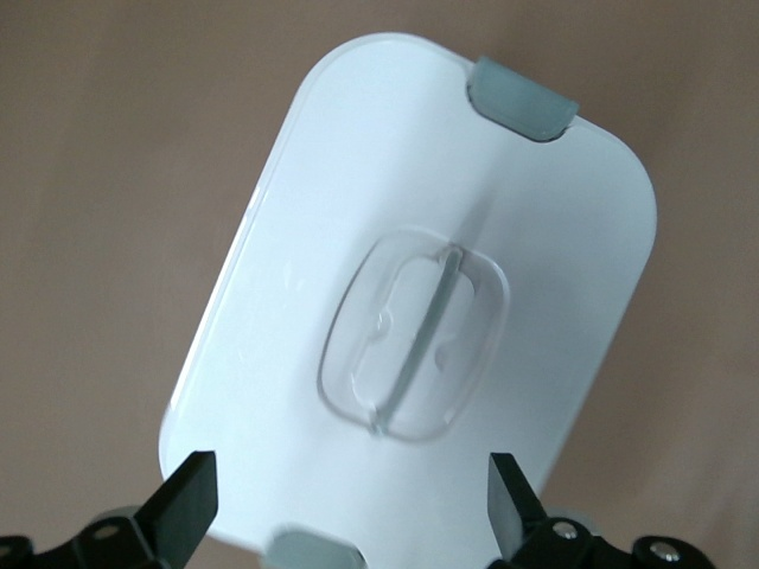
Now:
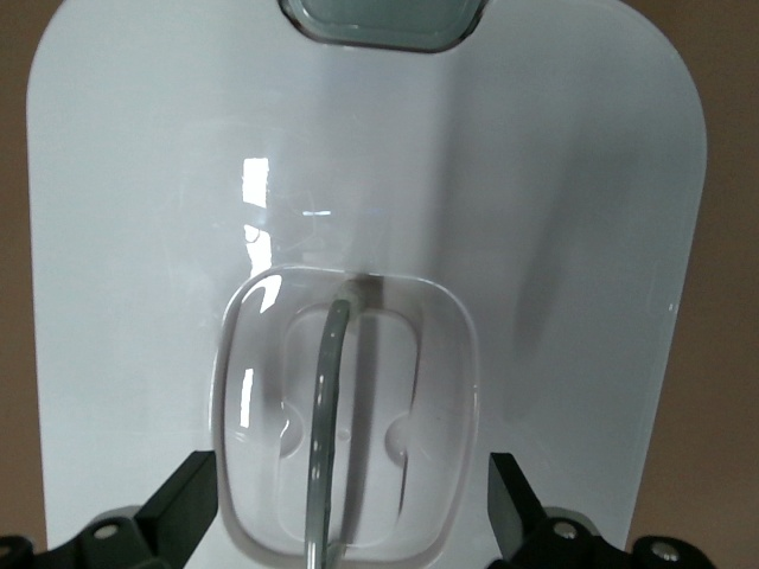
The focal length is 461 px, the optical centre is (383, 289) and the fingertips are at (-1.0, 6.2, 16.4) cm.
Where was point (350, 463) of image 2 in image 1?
[408, 357]
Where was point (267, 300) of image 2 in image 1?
[395, 243]
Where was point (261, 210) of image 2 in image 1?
[413, 192]
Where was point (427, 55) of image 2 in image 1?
[532, 141]
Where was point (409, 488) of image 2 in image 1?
[438, 388]
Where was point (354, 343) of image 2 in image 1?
[437, 283]
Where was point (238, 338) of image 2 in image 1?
[370, 259]
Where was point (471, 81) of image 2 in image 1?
[549, 163]
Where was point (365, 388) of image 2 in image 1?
[435, 314]
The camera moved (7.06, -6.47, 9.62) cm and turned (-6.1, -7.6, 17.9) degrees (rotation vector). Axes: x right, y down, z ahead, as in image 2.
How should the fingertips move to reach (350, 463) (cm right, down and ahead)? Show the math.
Match in image 1: (408, 357)
Lens distortion: small
Corrected for the turn = (408, 357) rotated by (6.1, 7.6, -17.9) degrees = (481, 288)
Parallax in y = 288 − 463 = -175 px
Pixels from centre = 288 − 289 = -1 px
Depth = (focal length × move down − pixels from centre × move ahead) / parallax = (461 × (-6.47) − (-1) × 9.62) / (-175) = (-2982.67 − (-9.62)) / (-175) = -2973.05 / (-175) = 17.0 cm
Right of the camera = (x − centre x) × depth / focal length = (350 − 383) × 17.0 / 461 = -1.2 cm
Down from the camera = (y − centre y) × depth / focal length = (463 − 289) × 17.0 / 461 = 6.4 cm
From the fingertips = (right, down, depth) − fingertips = (-1.2, 6.4, 17.0) − (-1.0, 6.2, 16.4) = (-0.2, 0.2, 0.6) cm
Between the fingers? maybe
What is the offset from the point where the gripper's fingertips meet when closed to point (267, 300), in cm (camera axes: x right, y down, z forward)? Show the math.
Match in image 1: (395, 243)
Lens distortion: small
Corrected for the turn = (395, 243) rotated by (6.1, 7.6, -17.9) degrees = (434, 182)
Parallax in x = 434 − 267 = 167 px
Pixels from centre = 434 − 383 = 51 px
Depth = (focal length × move right − pixels from centre × move ahead) / parallax = (461 × 7.06 − 51 × 9.62) / 167 = (3254.66 − 490.62) / 167 = 2764.04 / 167 = 16.6 cm
Right of the camera = (x − centre x) × depth / focal length = (267 − 383) × 16.6 / 461 = -4.2 cm
Down from the camera = (y − centre y) × depth / focal length = (300 − 289) × 16.6 / 461 = 0.4 cm
From the fingertips = (right, down, depth) − fingertips = (-4.2, 0.4, 16.6) − (-1.0, 6.2, 16.4) = (-3.2, -5.8, 0.2) cm
Between the fingers? no
